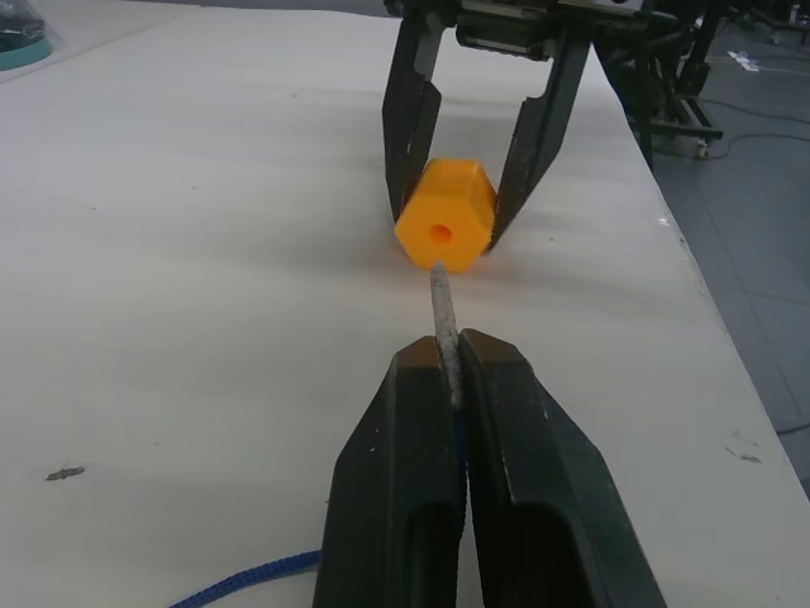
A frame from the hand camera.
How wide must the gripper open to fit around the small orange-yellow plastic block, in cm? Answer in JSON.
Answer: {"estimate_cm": 2.8}
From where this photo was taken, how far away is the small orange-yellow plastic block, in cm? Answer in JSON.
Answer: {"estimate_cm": 16.0}
